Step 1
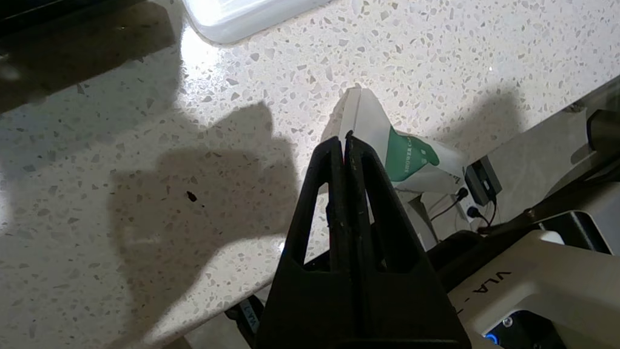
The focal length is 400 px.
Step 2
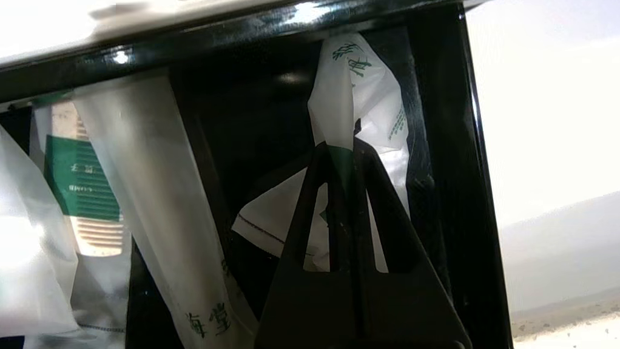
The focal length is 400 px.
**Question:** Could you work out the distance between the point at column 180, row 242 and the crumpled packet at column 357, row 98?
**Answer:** That's roughly 7.9cm.

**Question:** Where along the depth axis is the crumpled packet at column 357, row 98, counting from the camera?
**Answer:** That's 12.0cm.

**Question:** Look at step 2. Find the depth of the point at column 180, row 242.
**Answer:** Around 13.9cm.

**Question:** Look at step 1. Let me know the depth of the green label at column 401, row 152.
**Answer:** Estimated at 18.8cm.

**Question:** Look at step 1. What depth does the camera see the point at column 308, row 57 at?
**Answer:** I'd say 20.0cm.

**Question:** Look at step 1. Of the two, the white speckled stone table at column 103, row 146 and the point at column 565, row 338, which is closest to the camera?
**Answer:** The white speckled stone table at column 103, row 146.

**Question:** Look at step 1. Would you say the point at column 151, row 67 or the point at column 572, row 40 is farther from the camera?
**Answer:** I'd go with the point at column 572, row 40.

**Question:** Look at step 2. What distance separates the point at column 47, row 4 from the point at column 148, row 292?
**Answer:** 10.9cm

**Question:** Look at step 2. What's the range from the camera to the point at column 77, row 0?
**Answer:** Looks like 9.4cm.

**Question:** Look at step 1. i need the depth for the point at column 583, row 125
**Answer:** The depth is 154.1cm.

